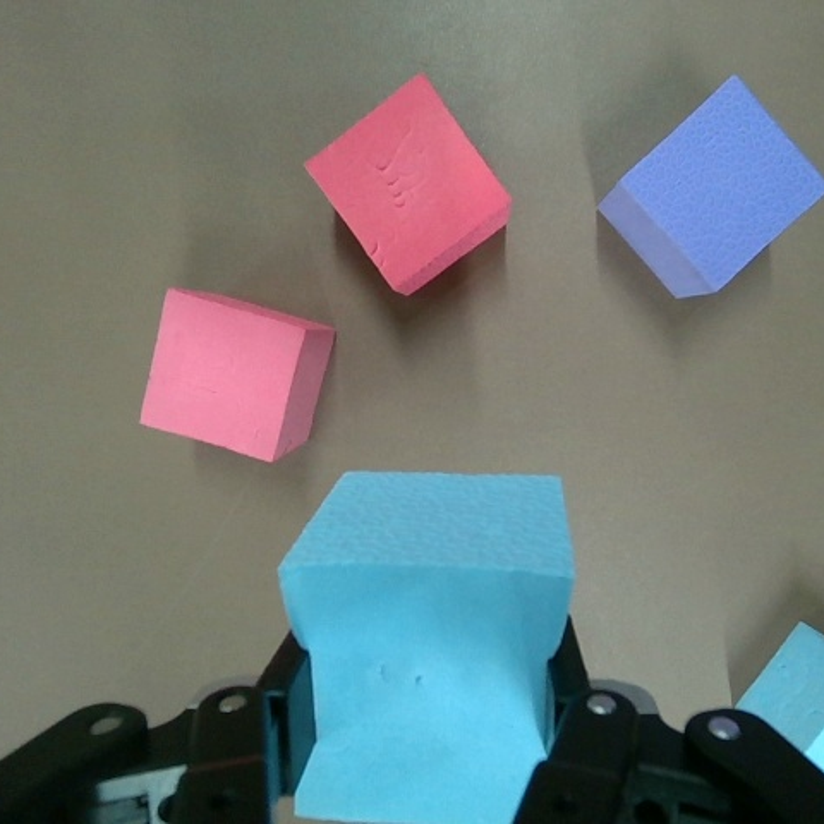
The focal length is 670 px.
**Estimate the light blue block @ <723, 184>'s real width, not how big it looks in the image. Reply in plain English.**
It measures about 7.5 cm.

